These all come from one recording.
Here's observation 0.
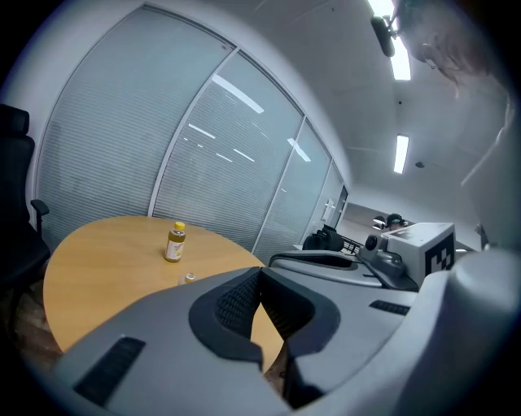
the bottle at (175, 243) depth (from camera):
41.8 cm
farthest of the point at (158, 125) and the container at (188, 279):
The point at (158, 125)
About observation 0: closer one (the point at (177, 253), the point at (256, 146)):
The point at (177, 253)
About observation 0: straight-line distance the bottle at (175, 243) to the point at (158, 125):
78.7 cm
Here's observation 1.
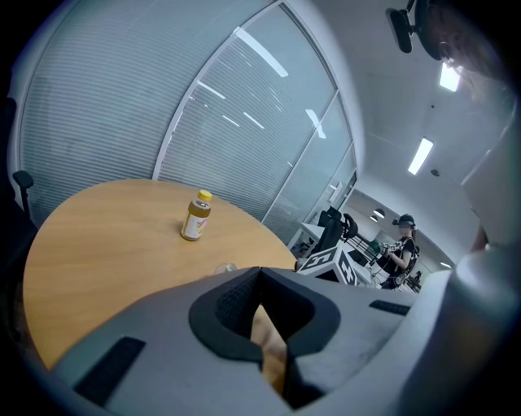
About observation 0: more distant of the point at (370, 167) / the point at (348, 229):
The point at (348, 229)
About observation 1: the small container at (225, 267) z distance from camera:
25.2 cm
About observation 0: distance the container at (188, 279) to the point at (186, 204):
72.6 cm
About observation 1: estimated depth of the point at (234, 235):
54.3 cm
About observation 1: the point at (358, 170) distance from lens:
271.1 cm
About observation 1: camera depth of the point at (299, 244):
263.0 cm
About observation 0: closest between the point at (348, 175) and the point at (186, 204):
The point at (186, 204)
